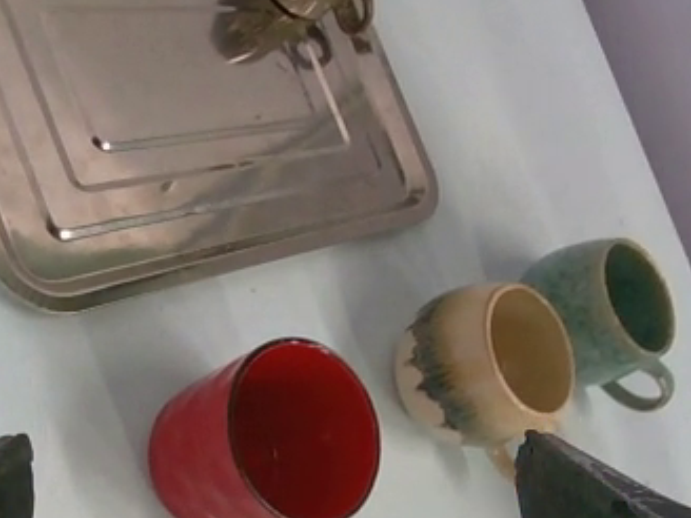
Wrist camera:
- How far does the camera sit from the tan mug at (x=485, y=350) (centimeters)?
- About 46.9 cm.
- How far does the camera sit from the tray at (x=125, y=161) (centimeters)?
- About 46.0 cm.
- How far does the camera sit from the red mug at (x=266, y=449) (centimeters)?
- About 45.2 cm.
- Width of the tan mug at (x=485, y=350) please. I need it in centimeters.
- My estimate is 10.5 cm.
